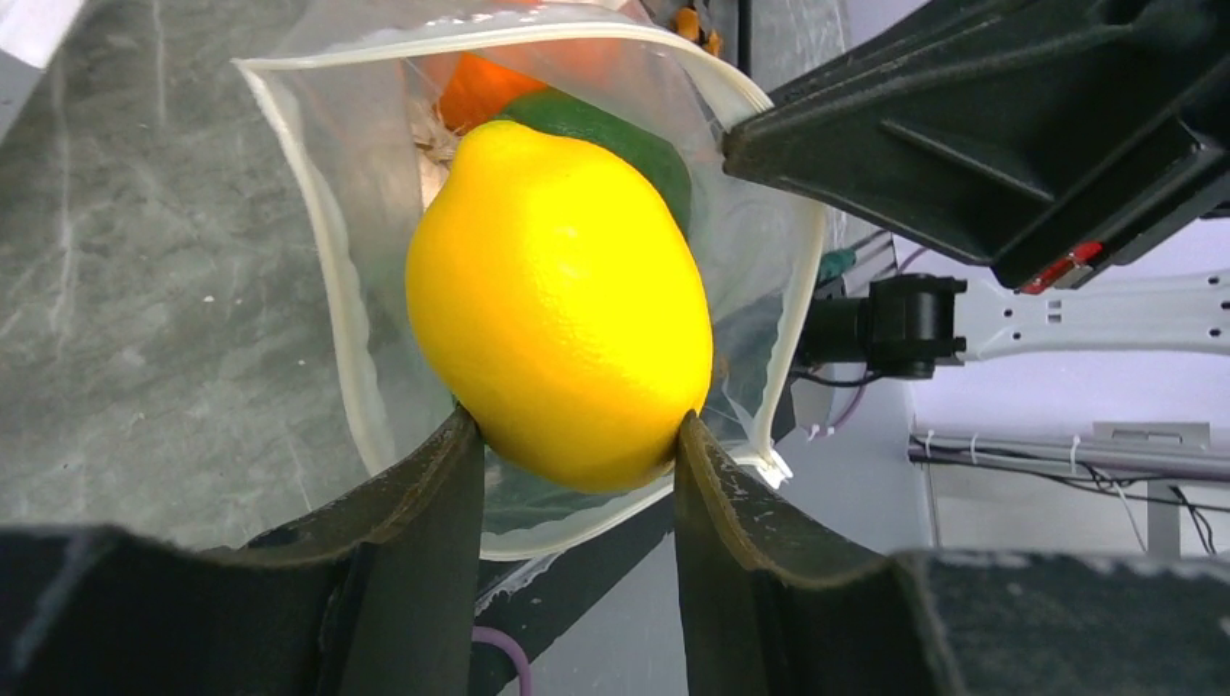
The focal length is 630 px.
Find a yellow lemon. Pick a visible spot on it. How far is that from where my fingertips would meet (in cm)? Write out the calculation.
Where the fingertips would meet: pixel (587, 425), depth ≈ 14.9 cm
Yellow lemon: pixel (563, 302), depth ≈ 11.3 cm
Ahead = object depth − fingertip depth = 11.3 − 14.9 = -3.6 cm
Right of the fingertips ≈ -0.3 cm
Down from the fingertips ≈ -2.6 cm
Straight-line distance = √(ahead² + right² + down²) = √((-3.6)² + (-0.3)² + (-2.6)²) = 4.5 cm
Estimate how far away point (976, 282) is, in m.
0.488
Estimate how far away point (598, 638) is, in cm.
40.3
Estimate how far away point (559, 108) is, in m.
0.197
